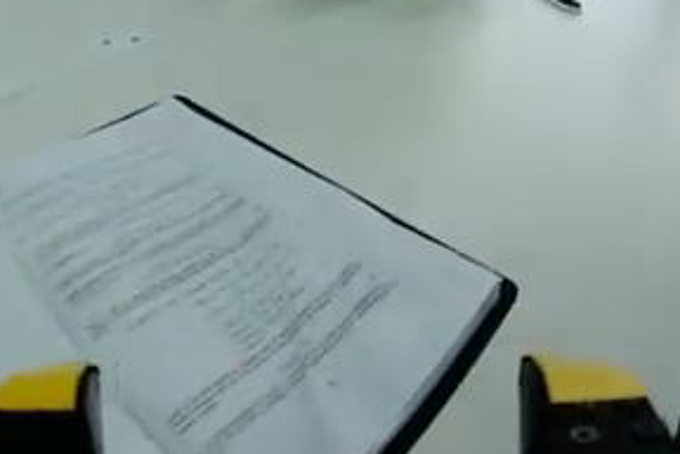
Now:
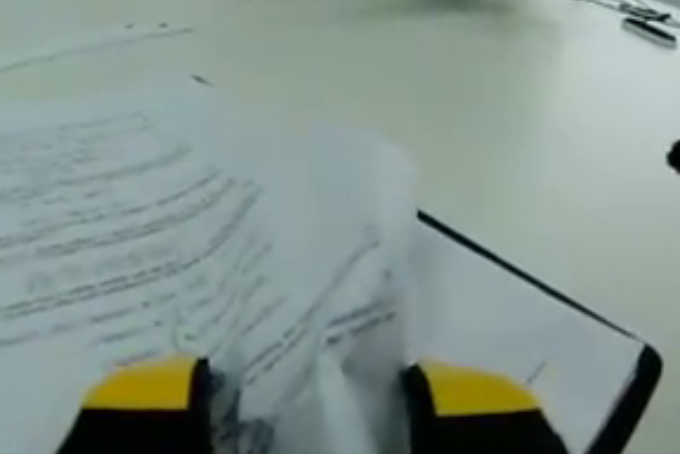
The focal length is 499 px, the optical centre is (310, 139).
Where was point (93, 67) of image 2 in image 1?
[93, 92]
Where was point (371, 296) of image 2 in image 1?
[343, 263]
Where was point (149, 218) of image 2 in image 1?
[198, 228]
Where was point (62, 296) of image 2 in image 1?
[164, 288]
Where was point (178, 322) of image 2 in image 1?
[239, 291]
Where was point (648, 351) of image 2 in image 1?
[506, 283]
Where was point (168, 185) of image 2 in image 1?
[201, 201]
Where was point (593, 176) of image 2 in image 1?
[485, 160]
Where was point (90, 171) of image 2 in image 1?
[142, 197]
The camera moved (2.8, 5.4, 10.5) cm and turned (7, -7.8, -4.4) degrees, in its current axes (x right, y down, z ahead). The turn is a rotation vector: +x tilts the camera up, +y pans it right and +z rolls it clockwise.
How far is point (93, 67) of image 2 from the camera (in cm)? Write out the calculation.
Same point in image 1: (93, 92)
Lens distortion: too large to triangulate
Depth by eye ≈ 35.7 cm
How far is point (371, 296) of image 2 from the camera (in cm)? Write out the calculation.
Same point in image 1: (343, 263)
Lens distortion: small
Without the rotation = (343, 263) rotated by (-7, 7.8, 4.4) degrees = (402, 338)
Shift in y = 338 - 296 = 42 px
Pixels from centre = 338 - 139 = 199 px
Depth = (focal length · move down - pixels from centre · move ahead) / shift = (499 · 5.4 - 199 · 10.5) / 42 = (2694.6 - 2089.5) / 42 = 605.1 / 42 = 14.4 cm
